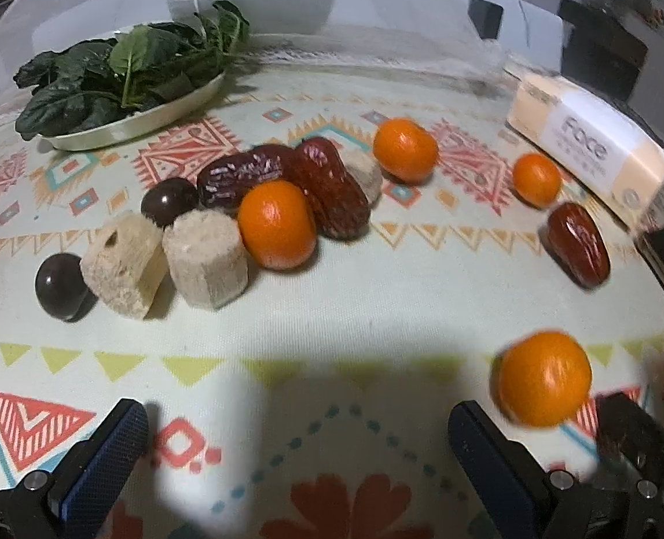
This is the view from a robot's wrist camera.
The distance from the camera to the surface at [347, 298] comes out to 14.2 cm.
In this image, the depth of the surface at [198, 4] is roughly 23.4 cm.
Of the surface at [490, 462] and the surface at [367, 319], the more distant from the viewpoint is the surface at [367, 319].
